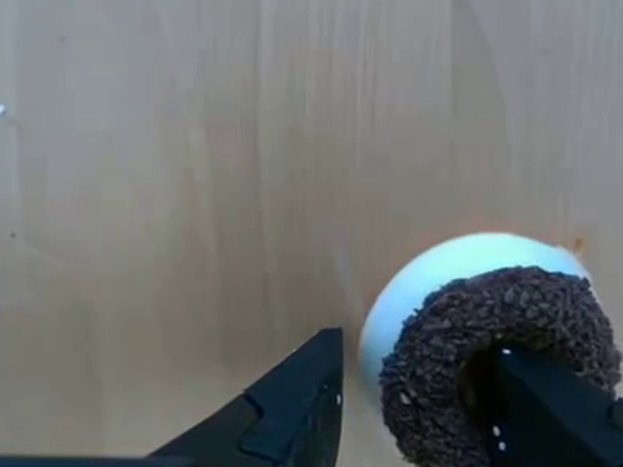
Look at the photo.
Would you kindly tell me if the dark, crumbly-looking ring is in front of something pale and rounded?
Yes, there is a pale, rounded object behind the dark ring.
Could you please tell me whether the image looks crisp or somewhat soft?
The image looks somewhat soft and slightly blurry.
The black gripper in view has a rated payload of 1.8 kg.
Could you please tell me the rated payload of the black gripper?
1.8 kg
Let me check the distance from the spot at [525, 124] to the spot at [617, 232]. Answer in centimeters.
Roughly 3.5 cm
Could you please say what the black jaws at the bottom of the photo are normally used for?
Gripping and holding objects
